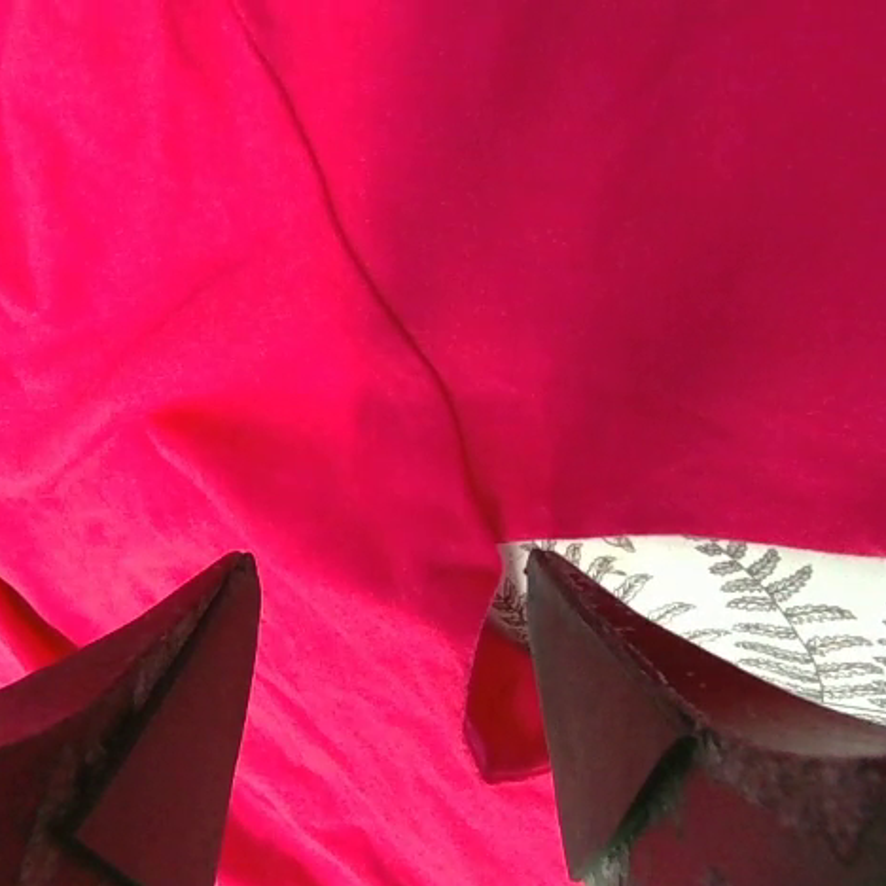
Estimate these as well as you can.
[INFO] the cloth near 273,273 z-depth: 167mm
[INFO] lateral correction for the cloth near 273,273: Left
